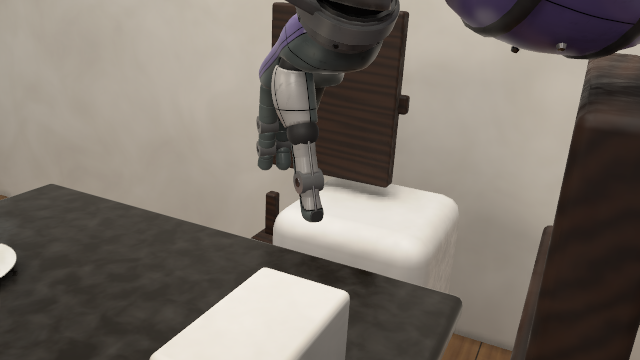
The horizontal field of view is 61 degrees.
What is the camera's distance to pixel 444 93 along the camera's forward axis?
1896 mm

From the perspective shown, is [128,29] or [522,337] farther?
[128,29]

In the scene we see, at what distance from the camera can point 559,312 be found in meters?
0.29

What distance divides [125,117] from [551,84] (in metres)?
1.87

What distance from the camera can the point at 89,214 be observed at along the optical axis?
115.0 centimetres

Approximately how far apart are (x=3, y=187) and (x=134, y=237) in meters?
2.60

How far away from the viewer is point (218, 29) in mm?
2230

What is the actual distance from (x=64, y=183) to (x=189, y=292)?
2.36 metres

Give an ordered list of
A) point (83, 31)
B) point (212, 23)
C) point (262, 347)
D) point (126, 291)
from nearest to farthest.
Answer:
1. point (262, 347)
2. point (126, 291)
3. point (212, 23)
4. point (83, 31)

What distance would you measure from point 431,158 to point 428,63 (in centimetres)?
34.0

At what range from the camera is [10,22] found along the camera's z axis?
2765 millimetres

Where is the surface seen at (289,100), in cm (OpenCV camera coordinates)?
(-2.1, -5.4, 37.2)

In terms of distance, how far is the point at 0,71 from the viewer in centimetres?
290.6

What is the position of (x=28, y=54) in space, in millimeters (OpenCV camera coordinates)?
(-1481, -638, 2772)

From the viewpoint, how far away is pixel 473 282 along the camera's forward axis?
80.60 inches

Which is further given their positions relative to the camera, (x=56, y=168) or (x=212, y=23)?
(x=56, y=168)

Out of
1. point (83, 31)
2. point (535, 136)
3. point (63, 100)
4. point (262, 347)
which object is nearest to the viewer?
point (262, 347)

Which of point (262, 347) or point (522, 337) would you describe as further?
point (262, 347)

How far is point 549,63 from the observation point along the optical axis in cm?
172.3

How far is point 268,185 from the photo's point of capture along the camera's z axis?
2.34 m

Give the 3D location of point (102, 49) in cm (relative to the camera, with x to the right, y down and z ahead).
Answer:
(-101.3, -60.8, 254.1)

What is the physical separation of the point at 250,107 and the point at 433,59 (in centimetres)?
79.1

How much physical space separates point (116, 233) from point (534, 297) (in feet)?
2.71
